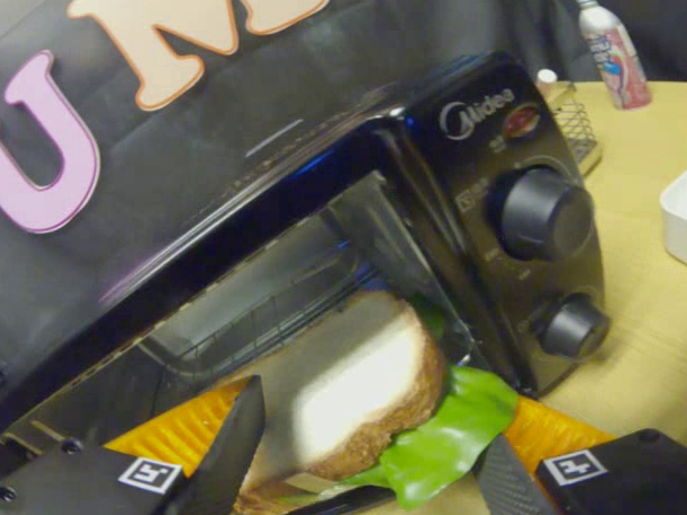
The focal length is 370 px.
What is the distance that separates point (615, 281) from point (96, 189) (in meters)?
0.665

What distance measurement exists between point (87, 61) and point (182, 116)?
0.213m

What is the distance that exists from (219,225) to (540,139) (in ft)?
0.328

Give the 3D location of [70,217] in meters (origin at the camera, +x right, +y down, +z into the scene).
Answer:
(-0.457, -0.067, 0.493)

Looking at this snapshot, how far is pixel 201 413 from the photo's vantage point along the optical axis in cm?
10.9

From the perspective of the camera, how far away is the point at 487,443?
0.305ft

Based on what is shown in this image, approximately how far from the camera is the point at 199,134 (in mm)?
509

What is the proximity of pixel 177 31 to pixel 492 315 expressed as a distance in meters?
0.601

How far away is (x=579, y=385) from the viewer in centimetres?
16.8

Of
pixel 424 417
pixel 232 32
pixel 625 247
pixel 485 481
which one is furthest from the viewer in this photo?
pixel 232 32

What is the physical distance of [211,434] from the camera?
0.097m

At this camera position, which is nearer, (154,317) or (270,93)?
(154,317)

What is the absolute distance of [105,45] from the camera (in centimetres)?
39.4

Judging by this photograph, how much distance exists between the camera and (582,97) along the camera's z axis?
45.6 centimetres

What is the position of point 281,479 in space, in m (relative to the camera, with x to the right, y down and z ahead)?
(-0.022, 0.089, 0.106)

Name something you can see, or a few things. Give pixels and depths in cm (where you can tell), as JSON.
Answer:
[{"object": "sandwich", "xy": [351, 390]}, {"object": "toaster oven", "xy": [419, 197], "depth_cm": 9.8}, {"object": "orange tray", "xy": [182, 429], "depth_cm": 9.6}]

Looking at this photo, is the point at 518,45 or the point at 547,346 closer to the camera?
the point at 547,346

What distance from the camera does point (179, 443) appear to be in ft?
0.287
